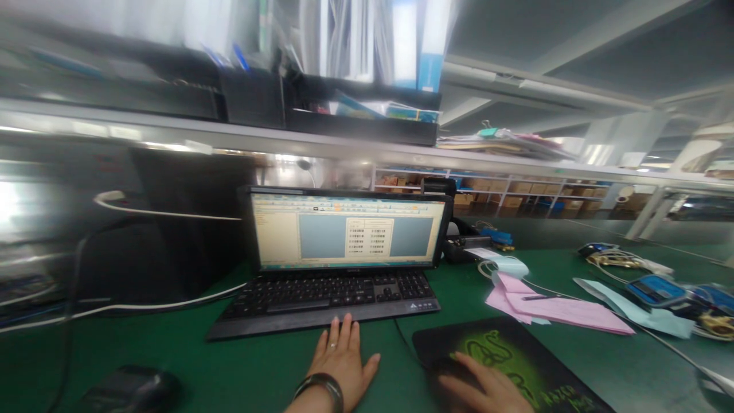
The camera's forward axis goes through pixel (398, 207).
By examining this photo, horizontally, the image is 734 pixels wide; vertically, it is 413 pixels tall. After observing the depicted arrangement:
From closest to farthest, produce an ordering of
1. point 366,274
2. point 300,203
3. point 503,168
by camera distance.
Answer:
point 300,203, point 503,168, point 366,274

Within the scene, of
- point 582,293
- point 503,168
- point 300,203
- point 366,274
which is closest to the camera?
point 300,203

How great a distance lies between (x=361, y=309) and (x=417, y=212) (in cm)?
30.4

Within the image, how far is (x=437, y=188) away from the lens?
0.905 metres

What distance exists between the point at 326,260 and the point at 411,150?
383mm

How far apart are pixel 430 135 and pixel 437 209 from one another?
21.4cm

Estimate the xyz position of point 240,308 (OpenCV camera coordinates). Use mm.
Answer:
(-313, 266, 361)

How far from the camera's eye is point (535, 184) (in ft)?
18.307

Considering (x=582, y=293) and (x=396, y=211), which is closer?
(x=396, y=211)

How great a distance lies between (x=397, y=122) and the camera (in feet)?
1.035

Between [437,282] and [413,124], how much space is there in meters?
0.553

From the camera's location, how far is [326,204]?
1.273 feet

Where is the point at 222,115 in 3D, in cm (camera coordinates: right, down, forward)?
(-26.5, -18.5, 27.5)

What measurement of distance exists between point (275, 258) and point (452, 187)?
2.639 ft

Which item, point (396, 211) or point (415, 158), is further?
point (396, 211)

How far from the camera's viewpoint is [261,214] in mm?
374

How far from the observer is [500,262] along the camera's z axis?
52.5 cm

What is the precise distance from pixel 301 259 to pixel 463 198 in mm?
5187

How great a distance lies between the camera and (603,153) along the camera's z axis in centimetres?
51.1

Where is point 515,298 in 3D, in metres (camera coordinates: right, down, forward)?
(0.316, 0.320, 0.486)

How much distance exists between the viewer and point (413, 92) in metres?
0.321

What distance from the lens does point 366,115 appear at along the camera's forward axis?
307 millimetres
